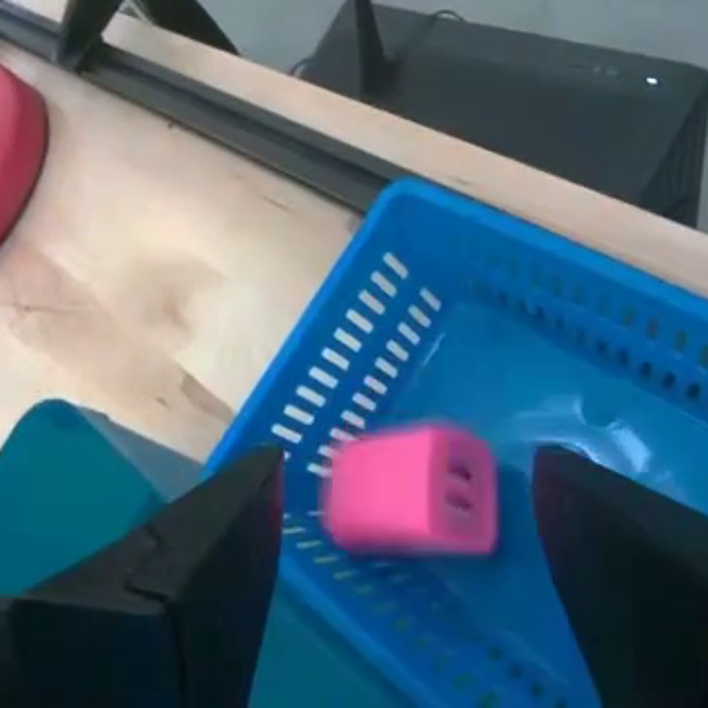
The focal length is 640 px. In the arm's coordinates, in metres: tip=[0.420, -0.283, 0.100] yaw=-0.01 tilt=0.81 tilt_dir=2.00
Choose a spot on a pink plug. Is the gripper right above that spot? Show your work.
Pink plug: pixel (412, 482)
Where the gripper would land: (527, 529)
Error right in the image ≈ -0.020 m
Error up in the image ≈ 0.009 m
Image right, in the arm's axes = (cos(yaw), sin(yaw)) = (cos(-0.01), sin(-0.01)) = (1.000, -0.010)
Image up, in the arm's axes = (-sin(yaw), cos(yaw)) = (0.010, 1.000)
Move = error right × image right + error up × image up = -0.020 × (1.000, -0.010) + 0.009 × (0.010, 1.000) = (-0.020, 0.009) m
Target = tip + move = (0.420, -0.283) + (-0.020, 0.009) = (0.400, -0.274) m
Distance to move = √((-0.020)² + 0.009²) = 0.022 m
Lined up (within 0.02 m)? 0.022 ≥ 0.02, so no
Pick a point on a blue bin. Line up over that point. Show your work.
Blue bin: pixel (476, 325)
Where the gripper would land: (527, 529)
Error right in the image ≈ -0.011 m
Error up in the image ≈ 0.072 m
Image right, in the arm's axes = (cos(yaw), sin(yaw)) = (cos(-0.01), sin(-0.01)) = (1.000, -0.010)
Image up, in the arm's axes = (-sin(yaw), cos(yaw)) = (0.010, 1.000)
Move = error right × image right + error up × image up = -0.011 × (1.000, -0.010) + 0.072 × (0.010, 1.000) = (-0.010, 0.072) m
Target = tip + move = (0.420, -0.283) + (-0.010, 0.072) = (0.410, -0.211) m
Distance to move = √((-0.010)² + 0.072²) = 0.073 m
Lined up before the move (within 0.02 m)? 0.073 ≥ 0.02, so no
